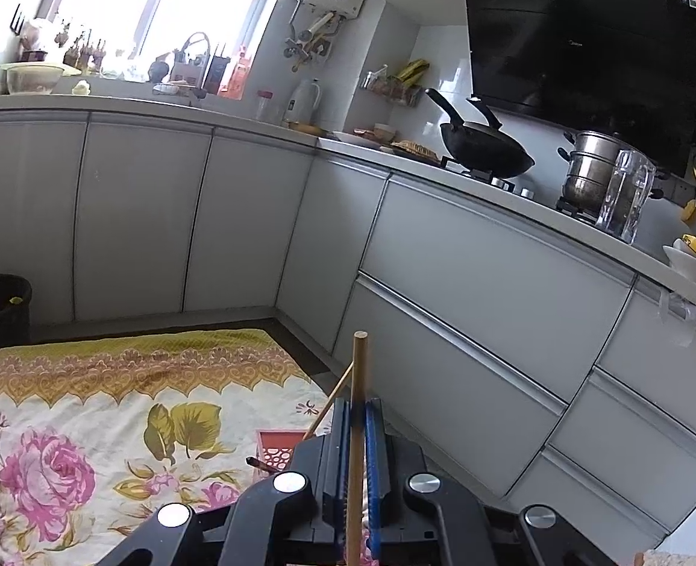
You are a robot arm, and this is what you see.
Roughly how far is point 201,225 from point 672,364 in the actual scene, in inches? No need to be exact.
53 inches

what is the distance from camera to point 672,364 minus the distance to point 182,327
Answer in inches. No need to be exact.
-29 inches

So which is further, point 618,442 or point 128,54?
Point 128,54

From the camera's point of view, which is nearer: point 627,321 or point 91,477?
Point 91,477

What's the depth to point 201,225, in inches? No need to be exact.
46 inches

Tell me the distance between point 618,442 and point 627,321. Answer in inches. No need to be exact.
10 inches

